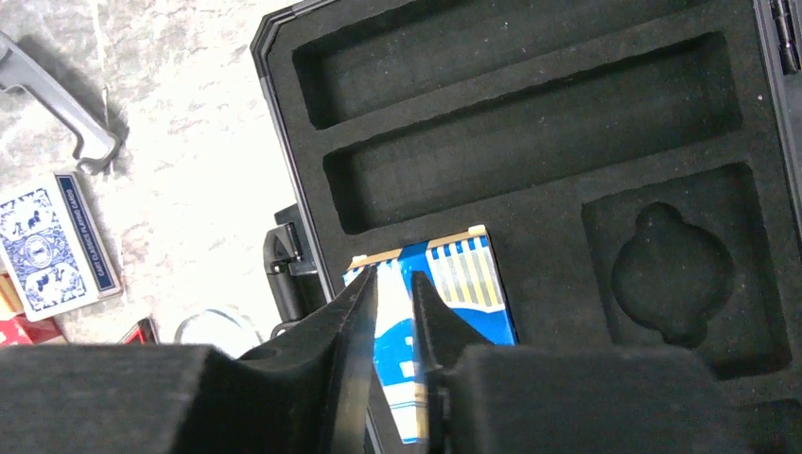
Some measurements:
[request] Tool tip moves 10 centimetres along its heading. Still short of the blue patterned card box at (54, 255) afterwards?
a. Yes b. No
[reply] b.
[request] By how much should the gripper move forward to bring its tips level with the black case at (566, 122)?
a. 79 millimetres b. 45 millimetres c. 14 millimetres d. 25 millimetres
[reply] a.
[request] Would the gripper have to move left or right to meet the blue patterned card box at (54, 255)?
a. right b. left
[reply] b.
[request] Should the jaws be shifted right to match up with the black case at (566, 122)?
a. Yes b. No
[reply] a.
